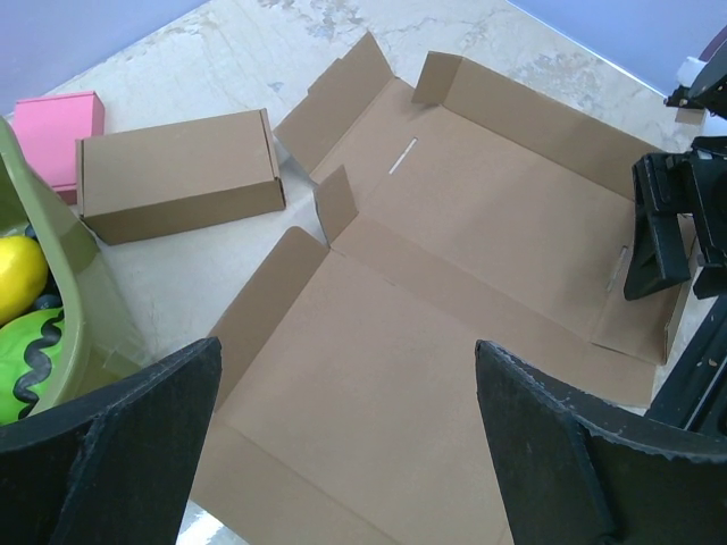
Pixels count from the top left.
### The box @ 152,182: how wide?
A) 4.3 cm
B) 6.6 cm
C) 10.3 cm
C

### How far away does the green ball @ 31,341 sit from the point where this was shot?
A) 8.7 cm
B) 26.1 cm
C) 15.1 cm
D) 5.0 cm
B

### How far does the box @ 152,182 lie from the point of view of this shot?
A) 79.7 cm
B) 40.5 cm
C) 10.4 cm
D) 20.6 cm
B

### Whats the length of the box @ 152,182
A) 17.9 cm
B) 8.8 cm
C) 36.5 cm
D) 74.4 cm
A

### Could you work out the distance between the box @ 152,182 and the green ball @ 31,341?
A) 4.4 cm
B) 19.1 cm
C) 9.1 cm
B

